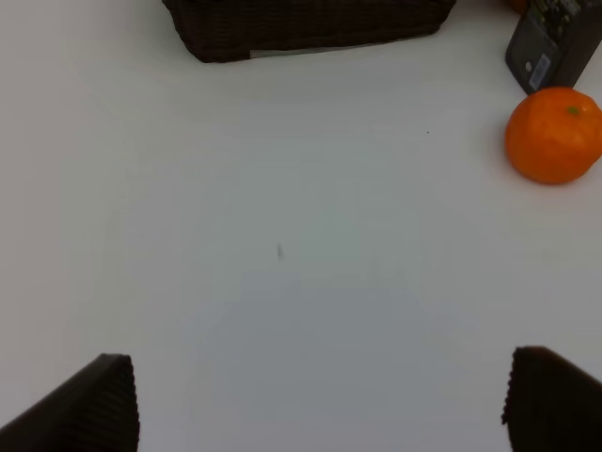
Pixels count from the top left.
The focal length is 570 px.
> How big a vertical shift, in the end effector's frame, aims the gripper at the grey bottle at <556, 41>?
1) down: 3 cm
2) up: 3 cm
2
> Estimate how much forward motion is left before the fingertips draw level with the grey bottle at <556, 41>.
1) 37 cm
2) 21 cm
1
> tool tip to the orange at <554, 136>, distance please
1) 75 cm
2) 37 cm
2
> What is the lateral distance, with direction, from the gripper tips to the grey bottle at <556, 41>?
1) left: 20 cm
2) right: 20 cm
2
